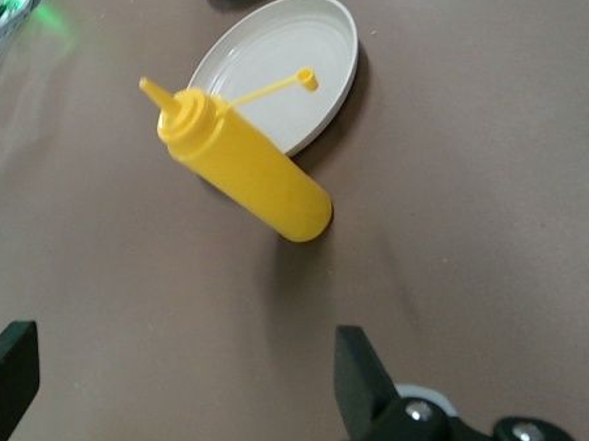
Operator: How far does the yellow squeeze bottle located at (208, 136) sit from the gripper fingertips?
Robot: The separation between the fingertips and the yellow squeeze bottle located at (208, 136) measures 0.144 m.
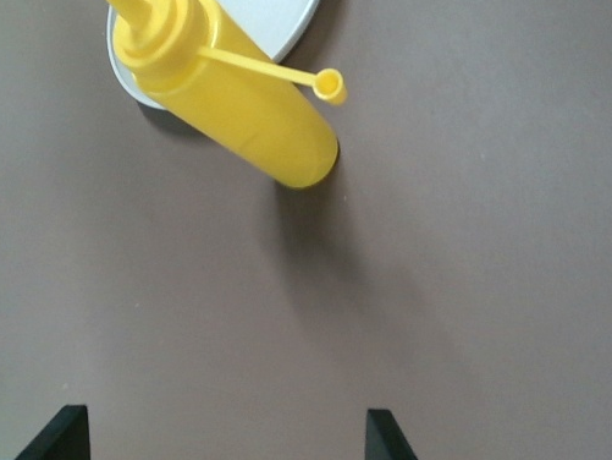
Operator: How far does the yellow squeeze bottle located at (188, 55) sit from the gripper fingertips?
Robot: The separation between the fingertips and the yellow squeeze bottle located at (188, 55) measures 0.138 m.
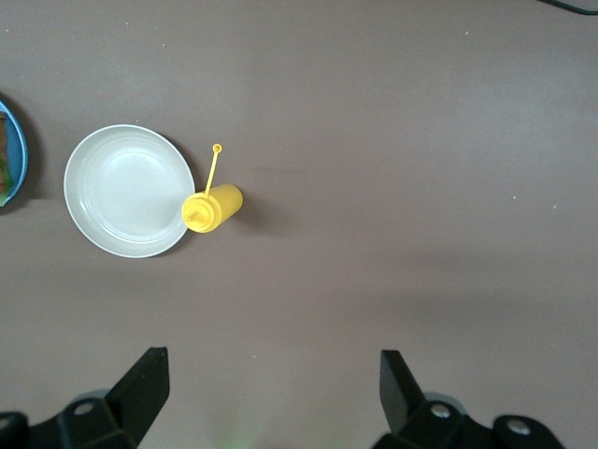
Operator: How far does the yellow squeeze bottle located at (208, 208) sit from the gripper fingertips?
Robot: The separation between the fingertips and the yellow squeeze bottle located at (208, 208) measures 0.276 m.
